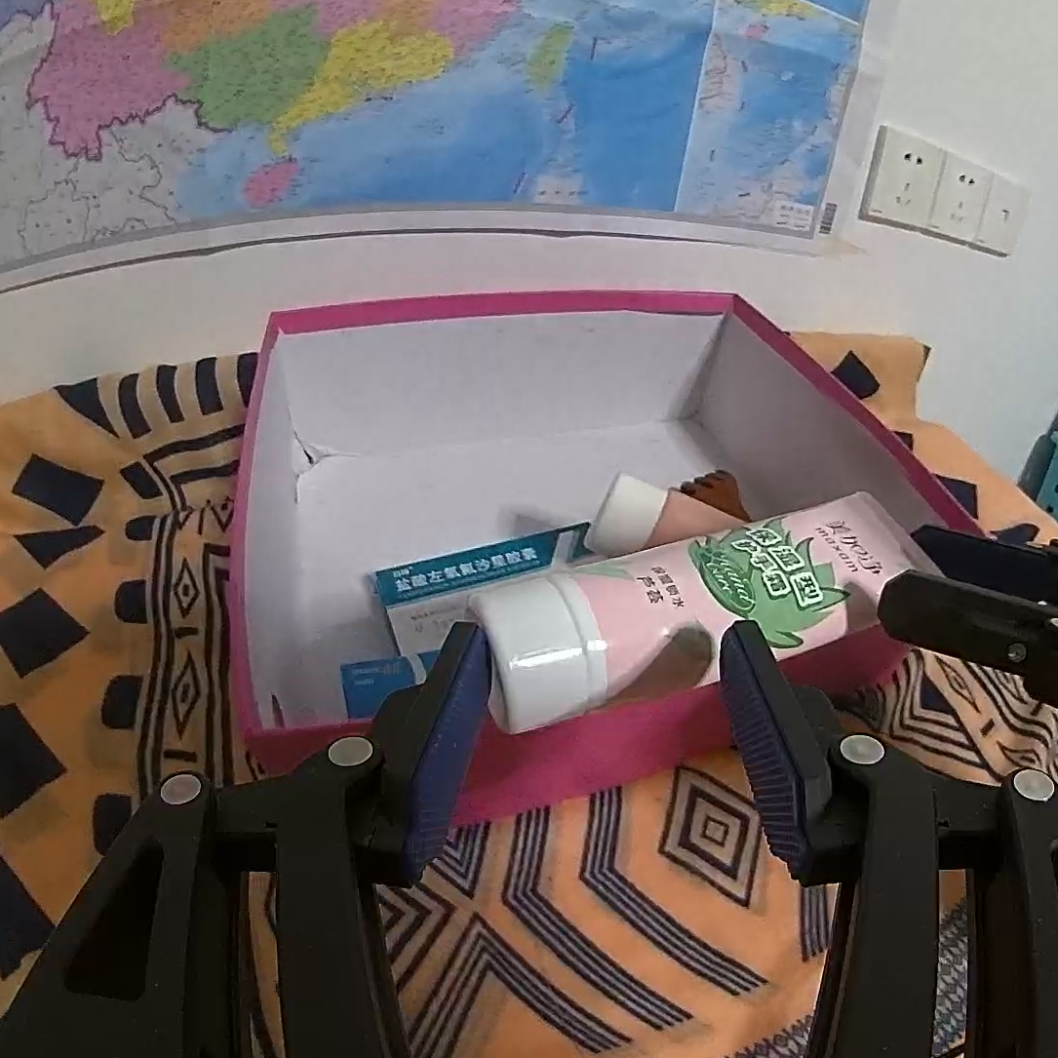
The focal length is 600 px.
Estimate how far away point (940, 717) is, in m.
0.272
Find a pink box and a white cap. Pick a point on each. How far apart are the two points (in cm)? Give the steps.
Pink box: pixel (412, 427), depth ≈ 35.8 cm
White cap: pixel (543, 634), depth ≈ 12.0 cm
Offset across the image ≈ 12.6 cm
Depth offset = 35.8 - 12.0 = 23.8 cm
Distance = sqrt(offset across the image^2 + depth offset^2) = sqrt(12.6^2 + 23.8^2) = 26.9 cm
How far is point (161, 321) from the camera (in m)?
0.310
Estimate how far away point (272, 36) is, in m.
0.233
